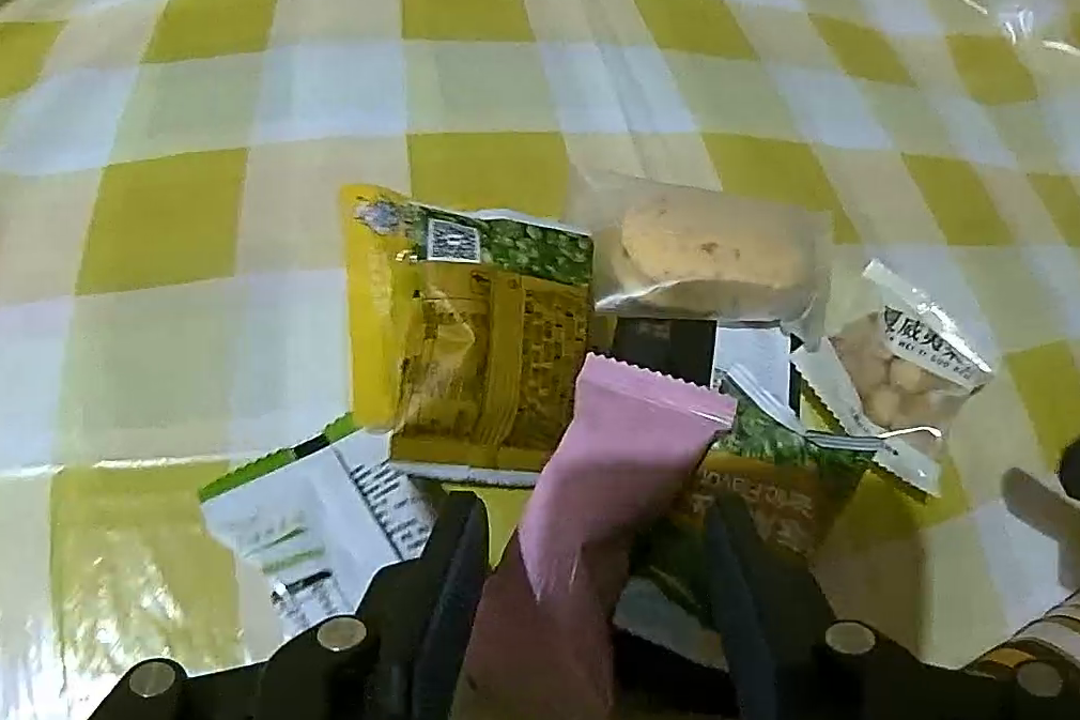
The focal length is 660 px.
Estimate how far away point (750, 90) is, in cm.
27.7
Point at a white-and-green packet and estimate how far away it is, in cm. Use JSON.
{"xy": [303, 530], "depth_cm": 12.9}
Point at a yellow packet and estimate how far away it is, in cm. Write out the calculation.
Position in the image: (463, 337)
Opposite edges: (459, 469), (470, 215)
Size in pixels = sqrt((470 - 459)^2 + (469 - 215)^2) = 254 px
Real size: about 6.2 cm
Distance from the camera = focal length * real size / size in pixels = 660 * 6.2 / 254 = 16.1 cm
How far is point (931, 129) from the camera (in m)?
0.308
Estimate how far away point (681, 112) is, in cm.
25.5
